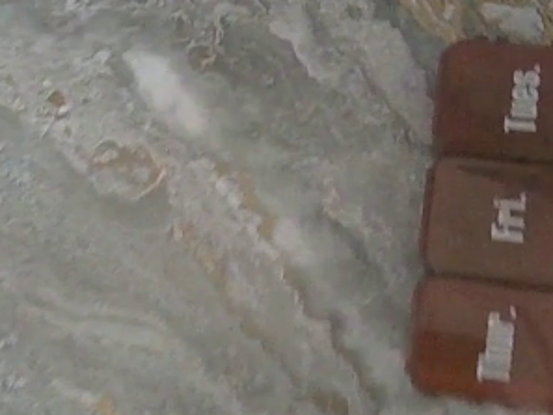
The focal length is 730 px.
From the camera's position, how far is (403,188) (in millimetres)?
199

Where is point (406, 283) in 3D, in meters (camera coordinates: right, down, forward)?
(0.034, 0.020, 0.197)

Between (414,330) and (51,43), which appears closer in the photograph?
(414,330)

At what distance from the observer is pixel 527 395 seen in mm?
169

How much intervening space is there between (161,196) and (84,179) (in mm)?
24

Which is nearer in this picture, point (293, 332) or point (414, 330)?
point (414, 330)

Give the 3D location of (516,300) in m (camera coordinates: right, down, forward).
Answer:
(0.054, 0.021, 0.170)

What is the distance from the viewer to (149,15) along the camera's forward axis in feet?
0.693

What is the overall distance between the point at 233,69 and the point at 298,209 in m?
0.044

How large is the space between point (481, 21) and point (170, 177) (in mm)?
96

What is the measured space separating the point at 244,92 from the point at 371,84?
0.035 meters

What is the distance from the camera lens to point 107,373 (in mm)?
203

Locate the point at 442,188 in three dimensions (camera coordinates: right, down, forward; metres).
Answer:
(0.039, -0.004, 0.175)

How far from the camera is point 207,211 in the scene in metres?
0.204

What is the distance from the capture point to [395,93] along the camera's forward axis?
20.2 cm

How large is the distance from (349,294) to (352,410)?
3.0 centimetres

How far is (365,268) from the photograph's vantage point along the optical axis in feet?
0.650

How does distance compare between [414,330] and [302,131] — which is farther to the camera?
[302,131]

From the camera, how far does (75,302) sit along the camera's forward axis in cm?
20.5

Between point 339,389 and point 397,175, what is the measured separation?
0.059m

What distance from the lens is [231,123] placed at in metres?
0.206
